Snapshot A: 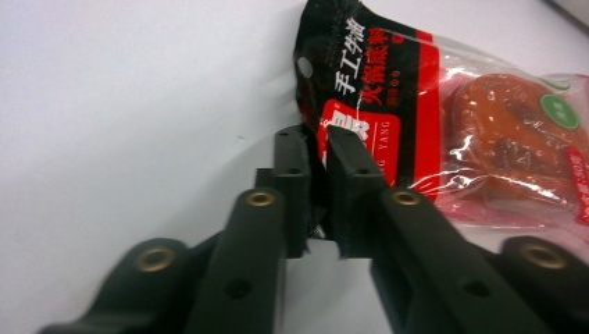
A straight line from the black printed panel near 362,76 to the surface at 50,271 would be 13 cm long.
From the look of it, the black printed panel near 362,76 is 13 cm from the camera.
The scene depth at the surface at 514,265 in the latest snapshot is 6 cm.
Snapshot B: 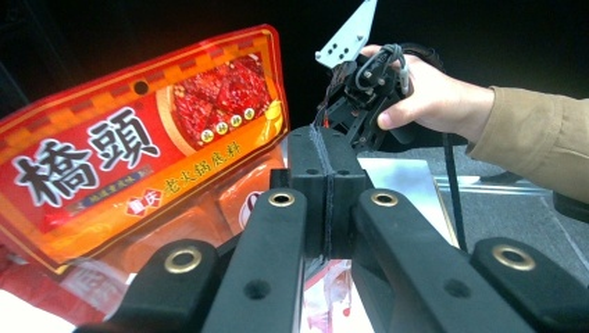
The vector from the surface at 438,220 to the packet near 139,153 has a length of 34 cm.
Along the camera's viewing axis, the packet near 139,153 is 18 cm out.
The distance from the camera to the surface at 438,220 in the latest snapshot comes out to 37 cm.
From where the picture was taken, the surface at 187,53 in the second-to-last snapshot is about 13 cm away.
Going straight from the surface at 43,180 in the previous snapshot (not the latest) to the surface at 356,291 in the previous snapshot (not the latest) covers 11 cm.
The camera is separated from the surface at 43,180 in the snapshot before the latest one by 9 cm.
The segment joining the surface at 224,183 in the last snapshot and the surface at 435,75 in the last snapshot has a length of 24 cm.
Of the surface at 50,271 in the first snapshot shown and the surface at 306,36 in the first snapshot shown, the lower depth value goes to the surface at 50,271 in the first snapshot shown.
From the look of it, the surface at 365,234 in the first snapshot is 8 cm from the camera.
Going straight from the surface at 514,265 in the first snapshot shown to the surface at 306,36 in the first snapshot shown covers 11 cm.
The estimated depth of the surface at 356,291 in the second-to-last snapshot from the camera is 10 cm.
